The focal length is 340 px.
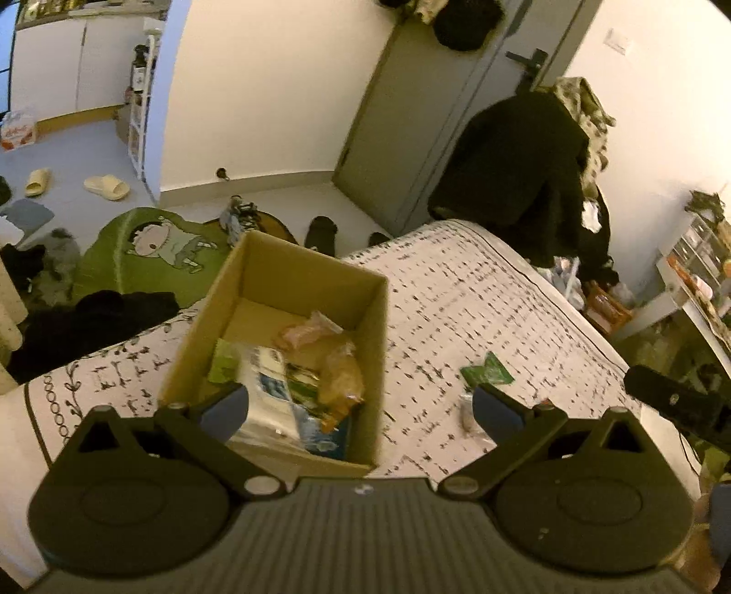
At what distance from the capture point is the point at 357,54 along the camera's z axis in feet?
3.84

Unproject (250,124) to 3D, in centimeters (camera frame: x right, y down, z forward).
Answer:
(-43.3, -69.7, 113.0)

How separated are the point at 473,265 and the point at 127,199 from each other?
1.24m

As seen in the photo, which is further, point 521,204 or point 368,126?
point 368,126

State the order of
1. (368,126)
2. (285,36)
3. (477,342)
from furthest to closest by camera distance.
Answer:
(368,126) > (285,36) > (477,342)

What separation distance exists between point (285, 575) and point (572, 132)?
800mm

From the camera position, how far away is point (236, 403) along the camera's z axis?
11.5 cm

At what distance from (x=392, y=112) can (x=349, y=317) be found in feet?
4.29

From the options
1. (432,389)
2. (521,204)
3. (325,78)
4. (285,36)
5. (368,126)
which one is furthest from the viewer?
(368,126)

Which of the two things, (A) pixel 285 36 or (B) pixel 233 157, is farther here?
(B) pixel 233 157

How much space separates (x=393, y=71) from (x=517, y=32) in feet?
1.97

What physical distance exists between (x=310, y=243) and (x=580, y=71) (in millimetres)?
1185

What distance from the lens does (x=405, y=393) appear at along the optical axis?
1.226 ft

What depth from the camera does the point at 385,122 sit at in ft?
4.54

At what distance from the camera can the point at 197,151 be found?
1.05 metres

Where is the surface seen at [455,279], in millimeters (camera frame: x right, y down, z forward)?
(157, -44, 561)

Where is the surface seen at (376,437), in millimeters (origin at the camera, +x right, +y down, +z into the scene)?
(10, 93, 225)

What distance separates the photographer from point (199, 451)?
0.223 feet

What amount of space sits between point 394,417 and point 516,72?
1.24m

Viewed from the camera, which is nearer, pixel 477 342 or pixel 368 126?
pixel 477 342

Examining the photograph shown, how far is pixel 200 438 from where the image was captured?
0.07 m

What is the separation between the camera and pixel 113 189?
984 millimetres

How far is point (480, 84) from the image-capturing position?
1041 millimetres
